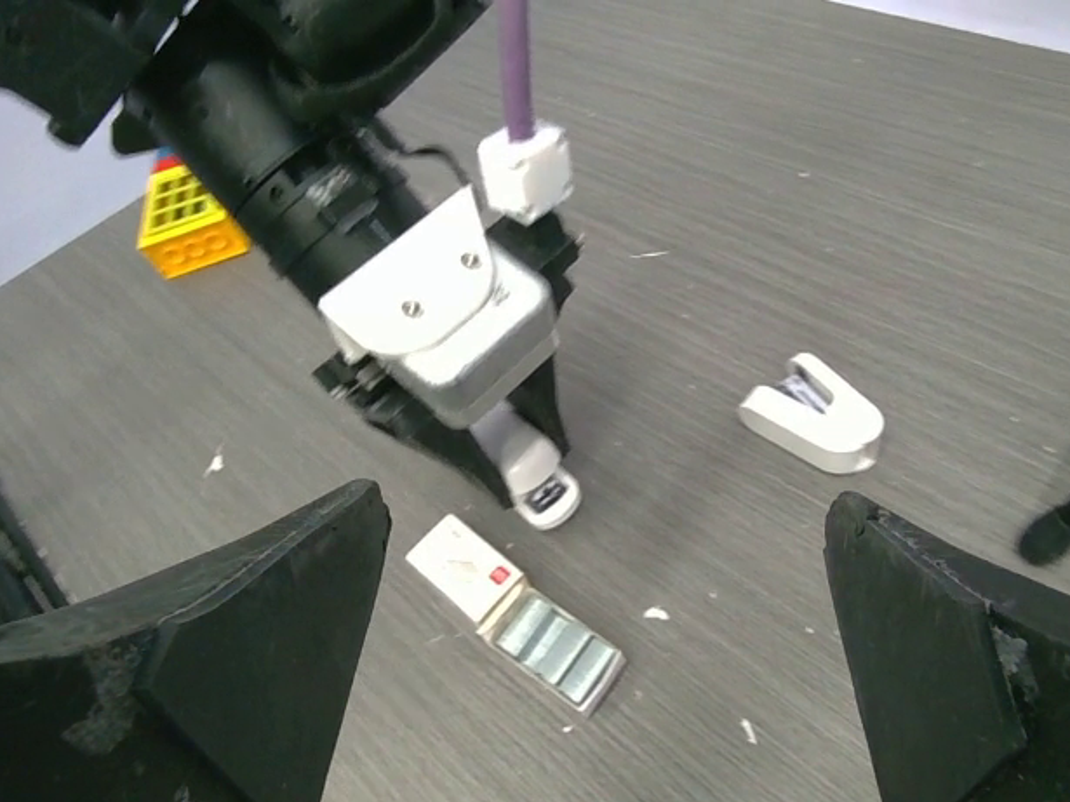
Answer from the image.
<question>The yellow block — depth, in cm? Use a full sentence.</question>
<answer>The yellow block lies at roughly 54.2 centimetres from the camera.</answer>
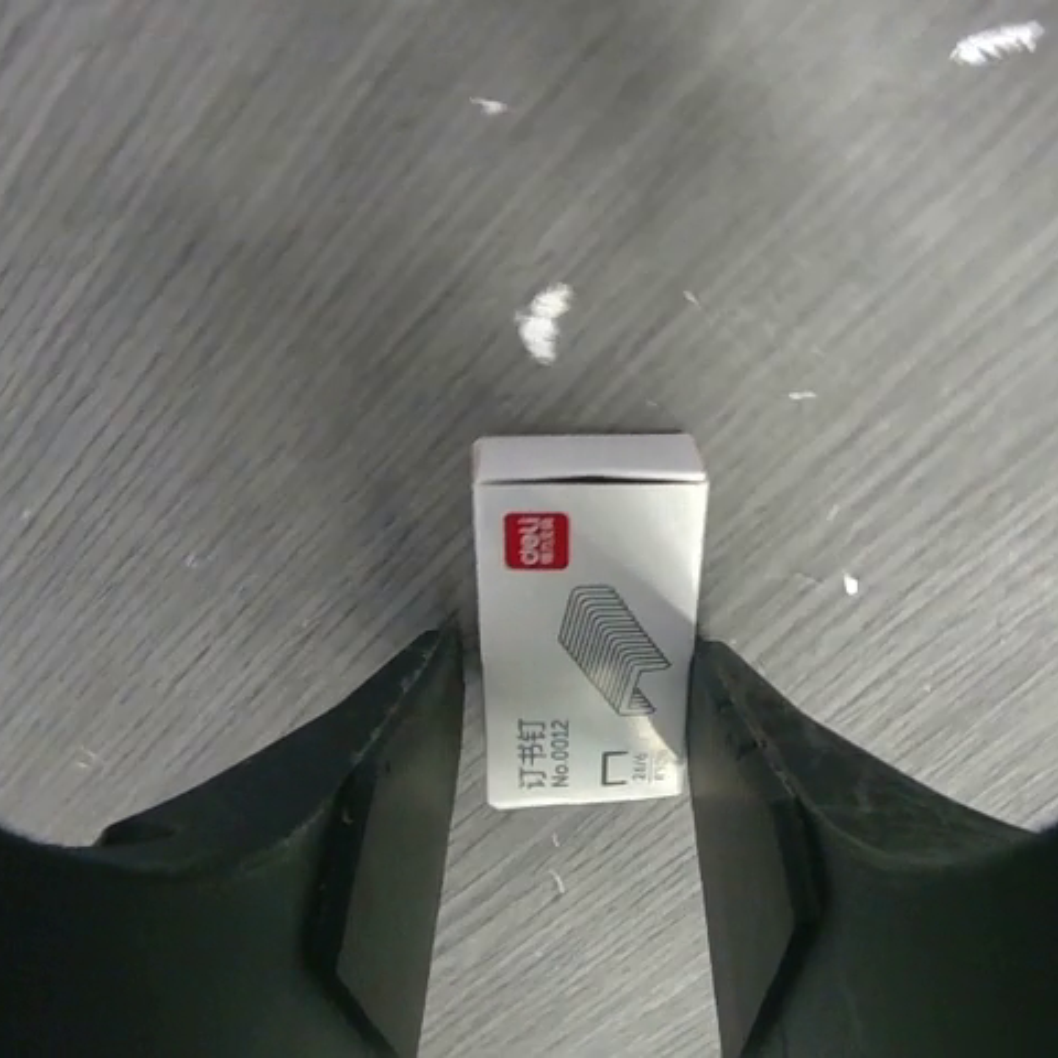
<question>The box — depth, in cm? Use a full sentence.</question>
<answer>The box lies at roughly 12.1 centimetres from the camera.</answer>
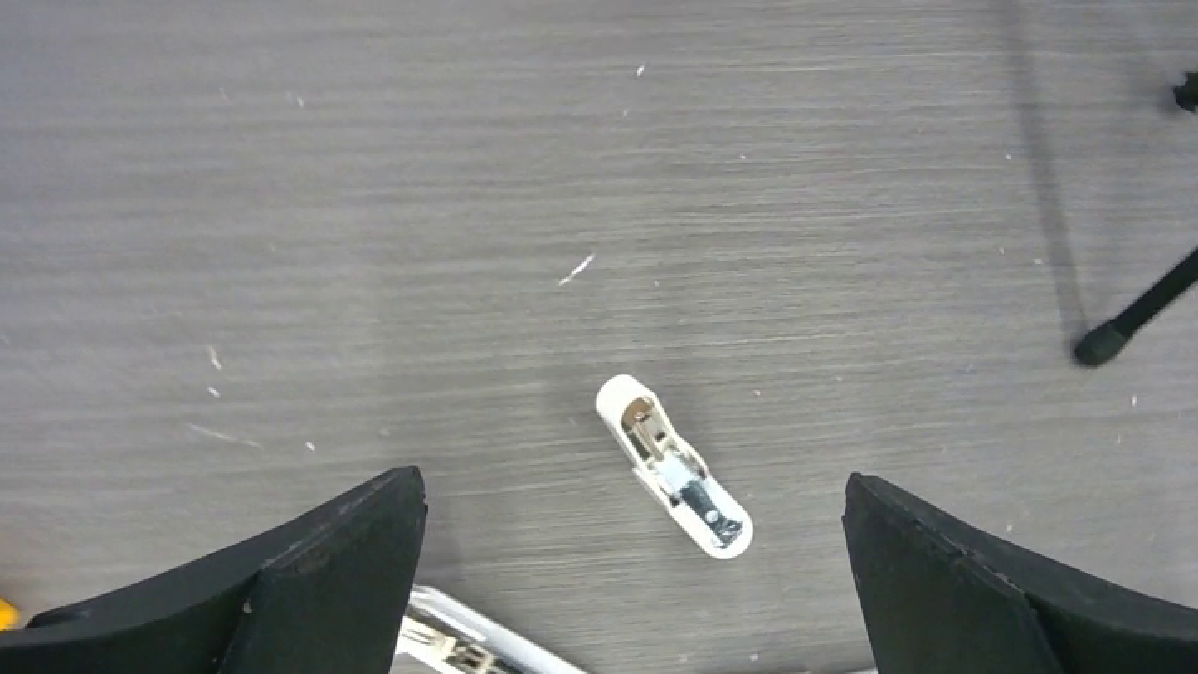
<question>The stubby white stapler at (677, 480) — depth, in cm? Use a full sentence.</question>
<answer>The stubby white stapler at (677, 480) lies at roughly 34.1 centimetres from the camera.</answer>
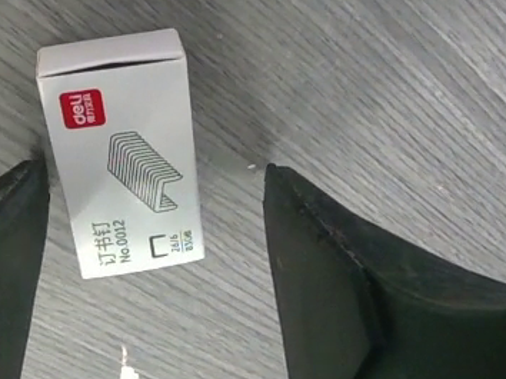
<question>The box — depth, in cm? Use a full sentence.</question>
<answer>The box lies at roughly 12.3 centimetres from the camera.</answer>
